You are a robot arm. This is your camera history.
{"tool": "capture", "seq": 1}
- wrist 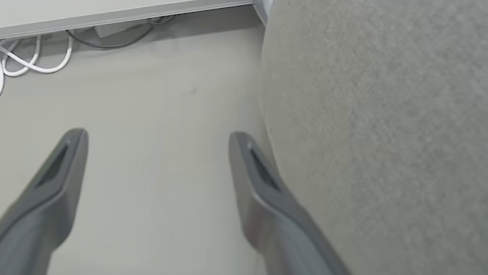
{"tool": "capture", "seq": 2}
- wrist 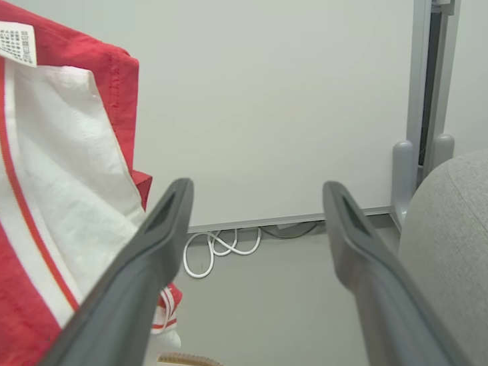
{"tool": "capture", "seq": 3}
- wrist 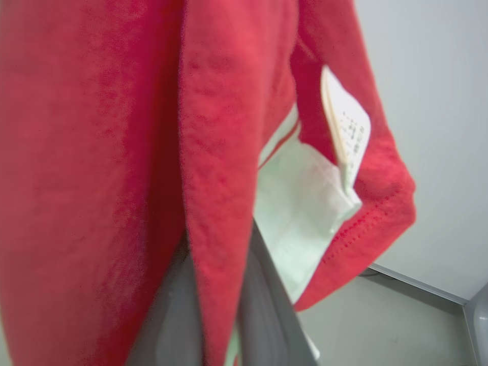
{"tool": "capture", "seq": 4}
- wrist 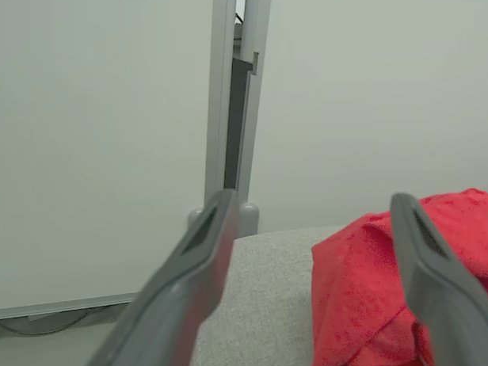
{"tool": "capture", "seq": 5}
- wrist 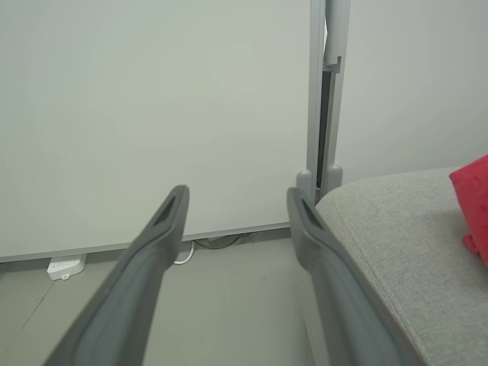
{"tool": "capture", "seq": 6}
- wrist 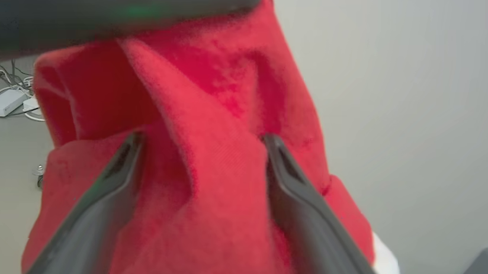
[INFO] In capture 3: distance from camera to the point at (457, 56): 38 cm
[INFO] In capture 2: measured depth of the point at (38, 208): 18 cm
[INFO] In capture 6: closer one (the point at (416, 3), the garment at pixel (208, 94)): The garment at pixel (208, 94)
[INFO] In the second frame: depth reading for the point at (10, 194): 17 cm
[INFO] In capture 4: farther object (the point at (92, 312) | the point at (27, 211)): The point at (92, 312)
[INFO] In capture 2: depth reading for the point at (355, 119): 62 cm
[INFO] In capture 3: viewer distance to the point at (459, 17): 35 cm
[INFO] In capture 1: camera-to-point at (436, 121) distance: 14 cm
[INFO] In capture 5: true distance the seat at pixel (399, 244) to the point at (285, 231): 56 cm
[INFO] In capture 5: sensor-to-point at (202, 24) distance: 46 cm
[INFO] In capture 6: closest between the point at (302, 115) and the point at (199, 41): The point at (199, 41)
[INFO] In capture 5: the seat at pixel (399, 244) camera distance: 25 cm
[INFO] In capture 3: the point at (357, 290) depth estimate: 64 cm
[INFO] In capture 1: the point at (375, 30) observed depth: 17 cm
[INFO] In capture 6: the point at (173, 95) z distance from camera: 7 cm
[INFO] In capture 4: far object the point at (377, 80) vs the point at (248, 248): The point at (377, 80)
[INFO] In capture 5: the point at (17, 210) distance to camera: 61 cm
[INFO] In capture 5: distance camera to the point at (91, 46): 46 cm
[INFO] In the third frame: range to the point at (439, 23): 37 cm
